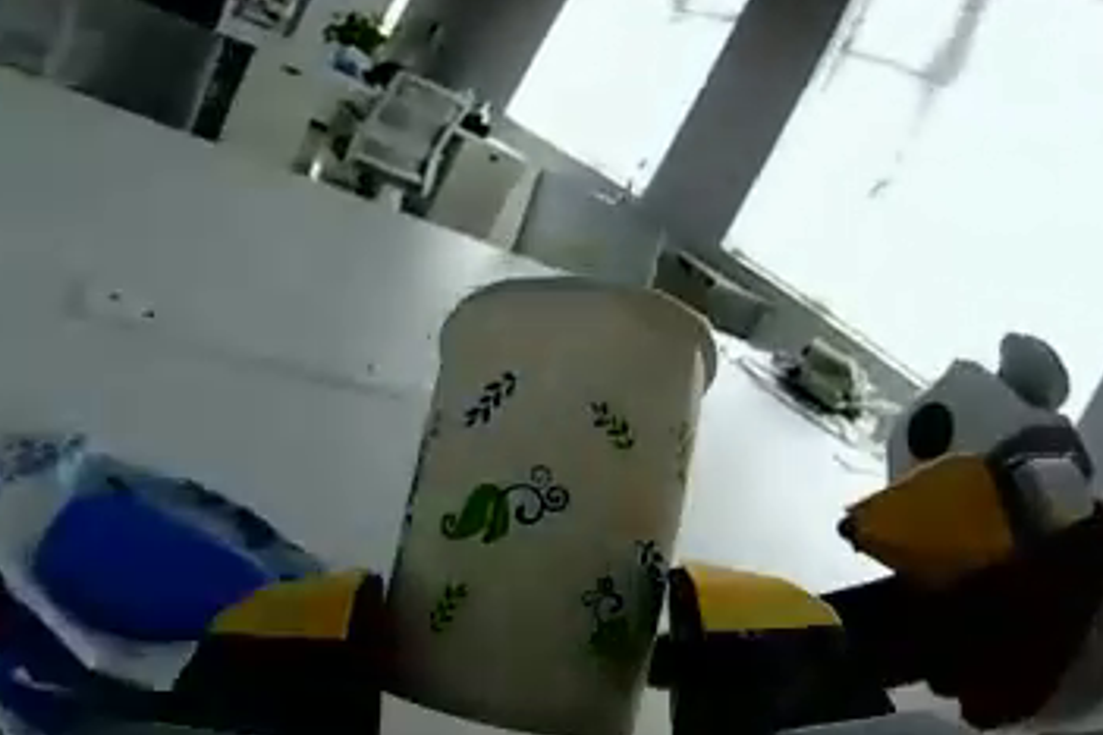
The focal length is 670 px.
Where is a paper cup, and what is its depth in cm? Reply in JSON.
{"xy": [557, 438], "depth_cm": 10.6}
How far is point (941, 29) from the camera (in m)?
2.28
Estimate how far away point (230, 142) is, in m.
2.91
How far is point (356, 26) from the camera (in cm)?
344.1
